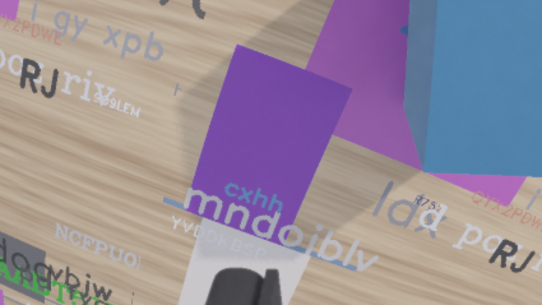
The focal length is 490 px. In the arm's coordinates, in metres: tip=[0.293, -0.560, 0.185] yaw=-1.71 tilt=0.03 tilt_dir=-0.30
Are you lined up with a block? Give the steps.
Block: pixel (495, 41)
Where the gripper would land: (399, 83)
Gap right in the picture ≈ 0.022 m
Gap up in the picture ≈ 0.034 m
Picture right, in the arm's axes = (cos(yaw), sin(yaw)) = (cos(-1.71), sin(-1.71)) = (-0.139, -0.990)
Picture up, in the arm's axes = (-sin(yaw), cos(yaw)) = (0.990, -0.139)
Move = gap right · picture right + gap up · picture up = 0.022 · (-0.139, -0.990) + 0.034 · (0.990, -0.139) = (0.031, -0.027) m
Goal = tip + move = (0.293, -0.560) + (0.031, -0.027) = (0.324, -0.587) m
Distance to move = √(0.031² + (-0.027)²) = 0.041 m
Lined up (within 0.02 m)? 0.041 ≥ 0.02, so no
